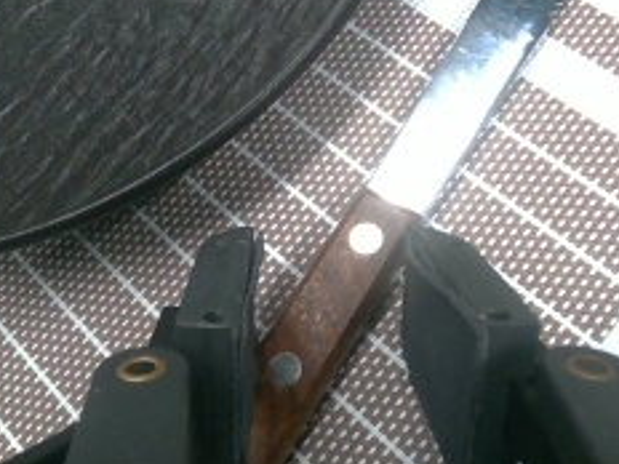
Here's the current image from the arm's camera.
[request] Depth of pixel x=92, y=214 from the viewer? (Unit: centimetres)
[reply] 10.4 centimetres
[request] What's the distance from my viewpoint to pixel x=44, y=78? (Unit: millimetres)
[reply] 126 millimetres
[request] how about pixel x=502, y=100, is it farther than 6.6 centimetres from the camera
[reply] yep
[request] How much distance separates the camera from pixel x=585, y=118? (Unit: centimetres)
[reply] 12.2 centimetres
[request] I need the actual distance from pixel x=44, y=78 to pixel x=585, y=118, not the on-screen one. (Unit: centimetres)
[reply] 11.6 centimetres
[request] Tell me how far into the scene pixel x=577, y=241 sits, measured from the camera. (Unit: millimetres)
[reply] 115 millimetres
